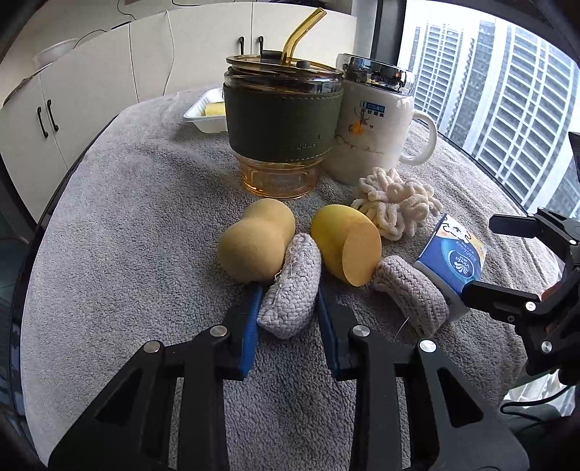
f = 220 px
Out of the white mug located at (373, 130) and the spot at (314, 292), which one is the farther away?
white mug located at (373, 130)
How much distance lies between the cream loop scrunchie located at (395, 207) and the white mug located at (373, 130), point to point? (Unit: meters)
0.068
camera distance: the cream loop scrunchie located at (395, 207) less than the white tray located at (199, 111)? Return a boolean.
True
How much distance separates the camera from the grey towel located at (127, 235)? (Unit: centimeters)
15.0
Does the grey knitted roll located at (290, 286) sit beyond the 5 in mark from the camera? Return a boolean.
False
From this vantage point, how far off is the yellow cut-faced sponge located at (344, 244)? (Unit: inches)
4.5
